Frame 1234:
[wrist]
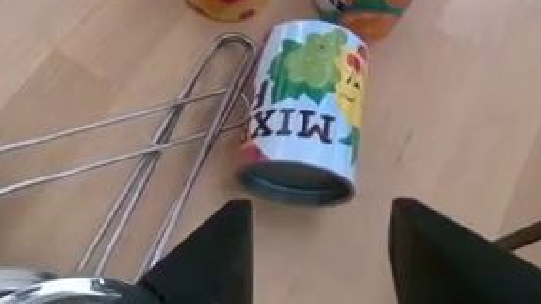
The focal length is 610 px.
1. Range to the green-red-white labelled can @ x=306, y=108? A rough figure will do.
about 0.31 m
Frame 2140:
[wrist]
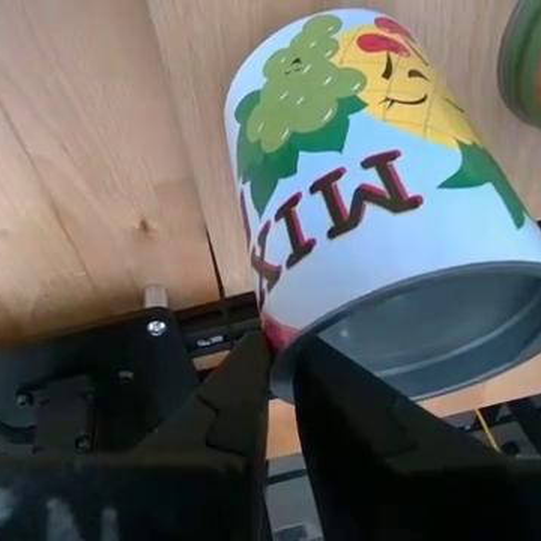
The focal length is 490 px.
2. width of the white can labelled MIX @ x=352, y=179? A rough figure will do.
about 0.06 m
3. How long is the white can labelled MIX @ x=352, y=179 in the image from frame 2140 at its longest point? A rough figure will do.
about 0.11 m
